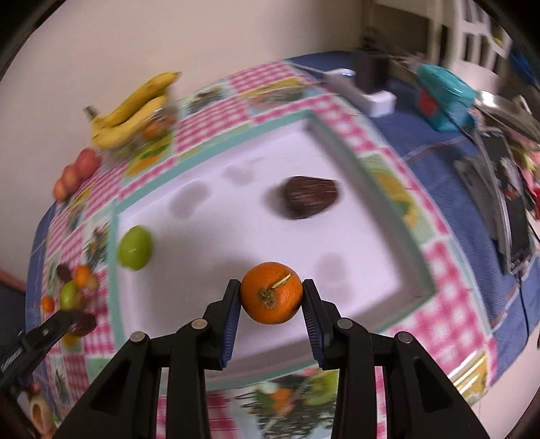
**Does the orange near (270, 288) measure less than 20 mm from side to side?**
No.

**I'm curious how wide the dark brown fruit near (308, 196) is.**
Edge to edge, the dark brown fruit near (308, 196) spans 33 mm.

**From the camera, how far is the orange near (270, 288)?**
Along the camera's viewing axis, the orange near (270, 288) is 100 mm out.

